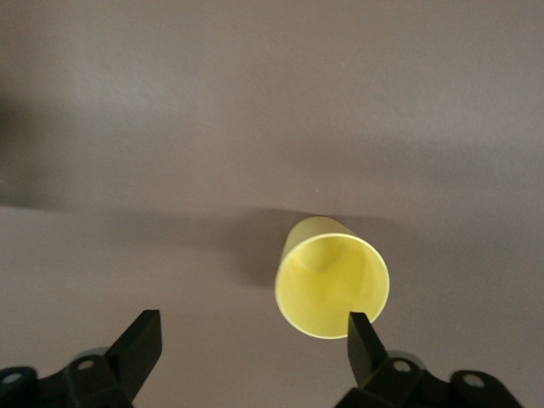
What's the range from the camera to the cup at column 331, row 276? The depth is 285mm.
How much distance separates the camera from pixel column 388, row 166? Approximately 277mm.
Is the separation between pixel column 167, row 371 and the camera under 420mm? Return a boolean. true
How much is the distance from the cup at column 331, row 276 to pixel column 200, row 203? 131mm
